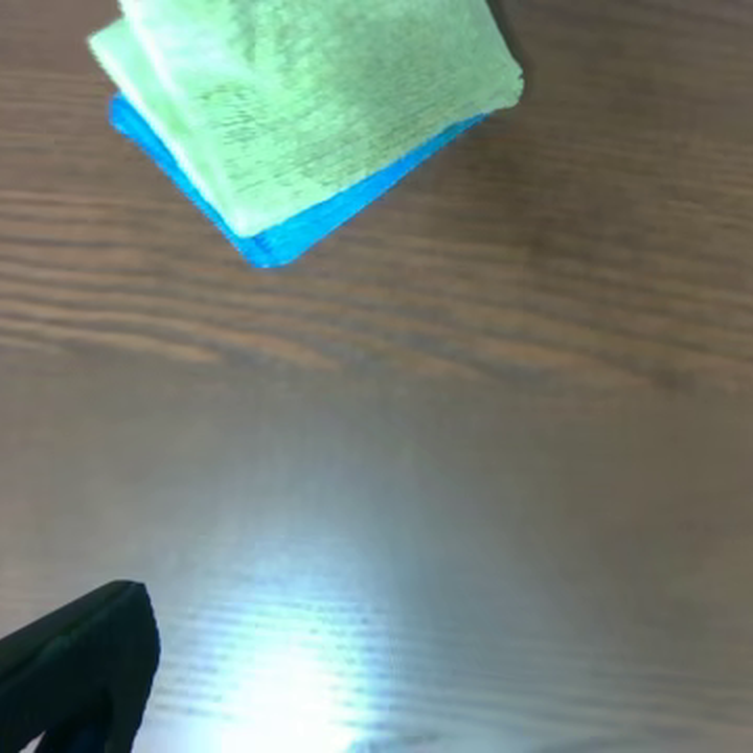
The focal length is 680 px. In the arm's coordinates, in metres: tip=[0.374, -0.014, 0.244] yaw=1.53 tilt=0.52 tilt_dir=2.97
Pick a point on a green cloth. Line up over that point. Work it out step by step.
Green cloth: at (262, 82)
Where the gripper would land: (421, 472)
Error right in the picture ~ -0.069 m
Error up in the picture ~ 0.165 m
Picture right, in the arm's axes = (cos(yaw), sin(yaw)) = (cos(1.53), sin(1.53)) = (0.041, 0.999)
Picture up, in the arm's axes = (-sin(yaw), cos(yaw)) = (-0.999, 0.041)
Move = error right * picture right + error up * picture up = -0.069 * (0.041, 0.999) + 0.165 * (-0.999, 0.041) = (-0.168, -0.062) m
Goal = tip + move = (0.374, -0.014) + (-0.168, -0.062) = (0.206, -0.076) m
Length of the move = sqrt((-0.168)**2 + (-0.062)**2) = 0.179 m
Lined up before the move (within 0.02 m)? 0.179 >= 0.02, so no
